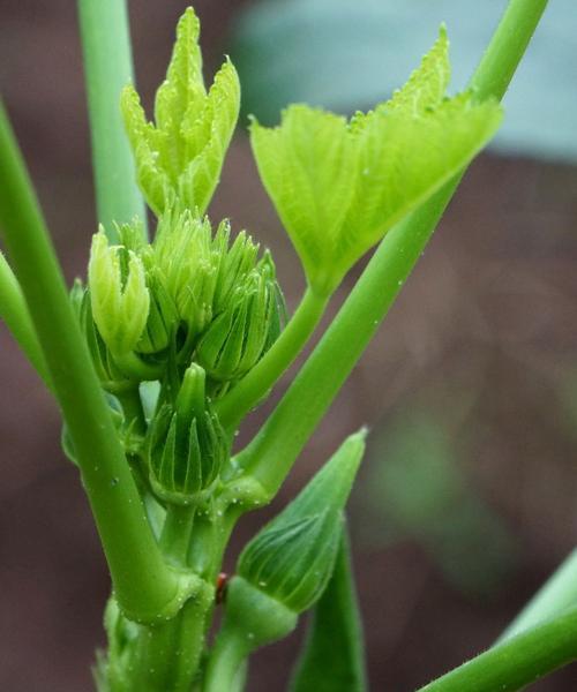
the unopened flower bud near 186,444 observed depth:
30.7 centimetres
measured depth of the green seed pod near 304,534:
33.6 centimetres
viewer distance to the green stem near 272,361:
30.6 centimetres
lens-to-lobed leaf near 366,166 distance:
28.0 centimetres
